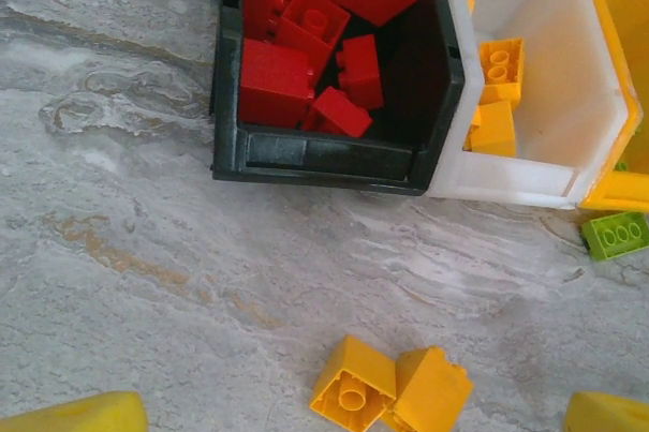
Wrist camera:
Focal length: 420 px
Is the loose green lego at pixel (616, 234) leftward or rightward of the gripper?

right

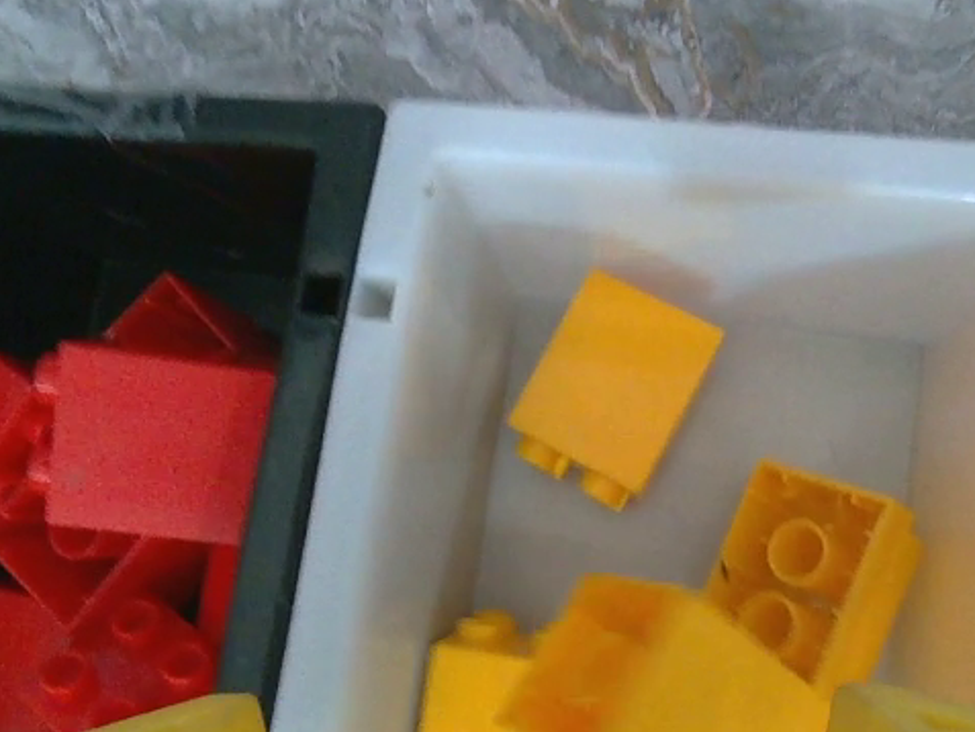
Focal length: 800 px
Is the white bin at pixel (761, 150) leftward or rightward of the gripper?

right

